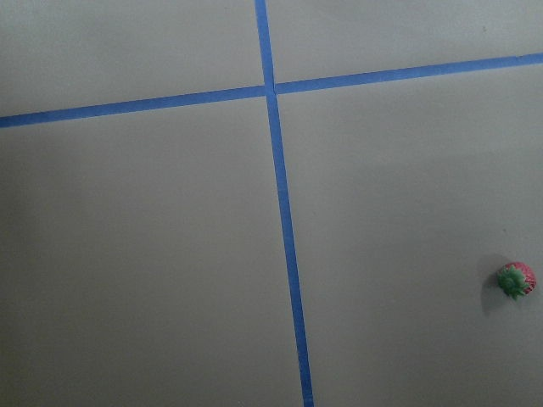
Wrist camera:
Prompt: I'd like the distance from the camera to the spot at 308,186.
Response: roughly 37.3 cm

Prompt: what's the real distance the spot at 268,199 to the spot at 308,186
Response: roughly 4.0 cm

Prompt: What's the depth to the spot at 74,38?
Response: roughly 36.3 cm

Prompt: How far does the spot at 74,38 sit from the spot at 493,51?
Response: roughly 39.1 cm

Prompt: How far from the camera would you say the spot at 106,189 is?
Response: roughly 37.0 cm

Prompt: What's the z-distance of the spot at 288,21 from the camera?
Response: roughly 36.5 cm

